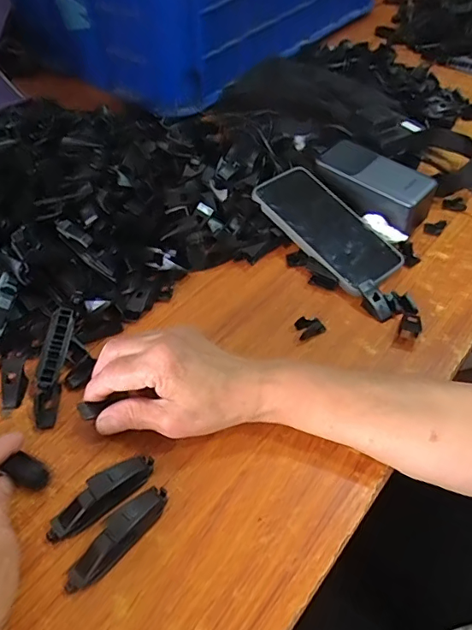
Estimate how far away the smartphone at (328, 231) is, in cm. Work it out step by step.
Edge pixels: (271, 178), (383, 281)
Actual size across the line of sight ≈ 15.9 cm
Apparent size = √((383 − 271)² + (281 − 178)²) = 152 px
Focal length ≈ 480 px
Depth = focal length × actual size ÷ apparent size = 480 × 15.9 ÷ 152 = 50.2 cm
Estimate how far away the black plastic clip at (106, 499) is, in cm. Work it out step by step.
Edge pixels: (46, 537), (151, 458)
Actual size across the line of sight ≈ 9.2 cm
Apparent size = √((151 − 46)² + (537 − 458)²) = 131 px
Depth = focal length × actual size ÷ apparent size = 480 × 9.2 ÷ 131 = 33.7 cm
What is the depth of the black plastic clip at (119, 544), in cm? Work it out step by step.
Edge pixels: (163, 488), (65, 590)
Actual size across the line of sight ≈ 9.4 cm
Apparent size = √((163 − 65)² + (590 − 488)²) = 141 px
Depth = focal length × actual size ÷ apparent size = 480 × 9.4 ÷ 141 = 32.0 cm
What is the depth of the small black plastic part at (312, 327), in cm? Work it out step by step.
Edge pixels: (299, 339), (325, 327)
Actual size across the line of sight ≈ 2.7 cm
Apparent size = √((325 − 299)² + (339 − 327)²) = 29 px
Depth = focal length × actual size ÷ apparent size = 480 × 2.7 ÷ 29 = 44.7 cm
